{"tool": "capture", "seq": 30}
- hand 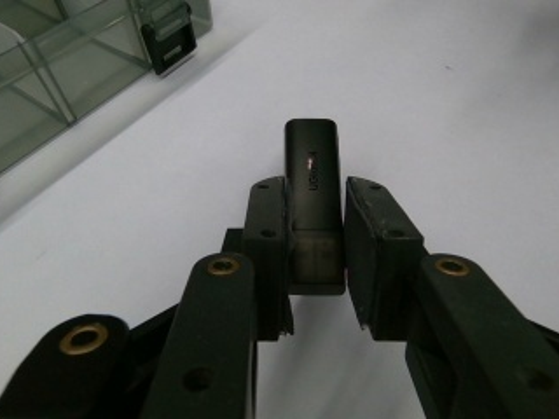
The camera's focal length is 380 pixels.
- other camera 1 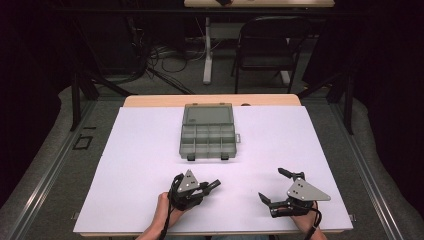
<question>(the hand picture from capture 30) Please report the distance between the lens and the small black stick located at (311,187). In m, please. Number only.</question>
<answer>0.102</answer>
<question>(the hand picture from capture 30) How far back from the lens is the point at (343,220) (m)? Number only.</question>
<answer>0.101</answer>
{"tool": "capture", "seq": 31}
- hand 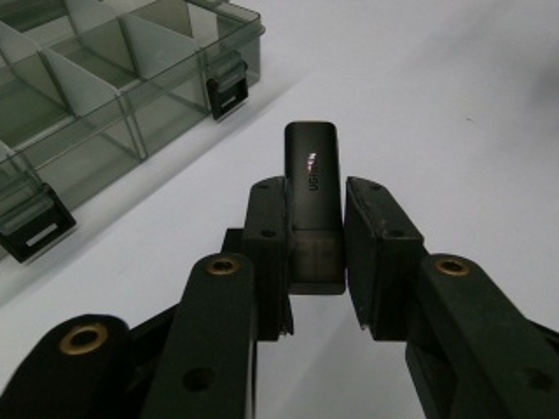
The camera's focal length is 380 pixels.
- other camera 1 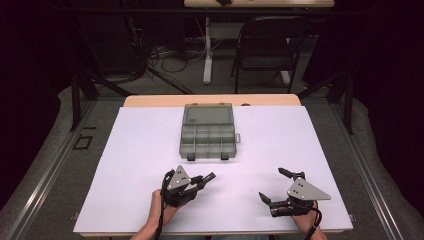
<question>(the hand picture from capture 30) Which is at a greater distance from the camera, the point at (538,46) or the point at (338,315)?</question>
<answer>point at (538,46)</answer>
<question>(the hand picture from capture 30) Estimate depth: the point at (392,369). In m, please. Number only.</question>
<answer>0.113</answer>
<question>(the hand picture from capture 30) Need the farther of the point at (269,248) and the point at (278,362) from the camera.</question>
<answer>point at (278,362)</answer>
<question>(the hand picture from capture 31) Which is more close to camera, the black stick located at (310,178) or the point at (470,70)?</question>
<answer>black stick located at (310,178)</answer>
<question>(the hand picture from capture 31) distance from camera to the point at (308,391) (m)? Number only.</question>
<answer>0.128</answer>
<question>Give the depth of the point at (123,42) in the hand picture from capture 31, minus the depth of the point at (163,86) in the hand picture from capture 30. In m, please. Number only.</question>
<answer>0.036</answer>
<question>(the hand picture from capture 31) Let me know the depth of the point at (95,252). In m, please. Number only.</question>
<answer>0.164</answer>
